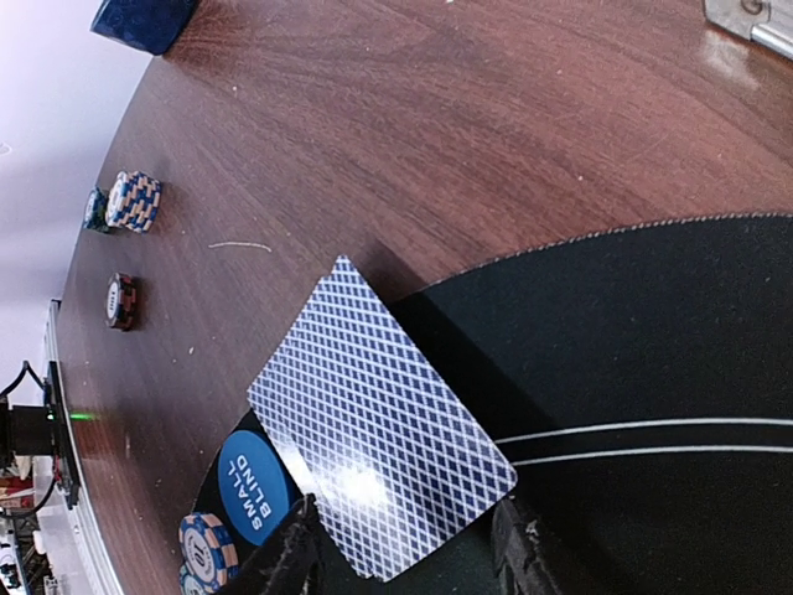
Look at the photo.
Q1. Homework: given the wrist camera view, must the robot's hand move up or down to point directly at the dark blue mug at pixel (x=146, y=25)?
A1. Up

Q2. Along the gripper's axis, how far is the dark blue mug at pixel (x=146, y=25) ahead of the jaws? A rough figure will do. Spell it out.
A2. Thirty centimetres

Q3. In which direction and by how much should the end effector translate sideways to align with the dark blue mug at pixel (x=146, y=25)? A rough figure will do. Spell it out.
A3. Twenty-four centimetres left

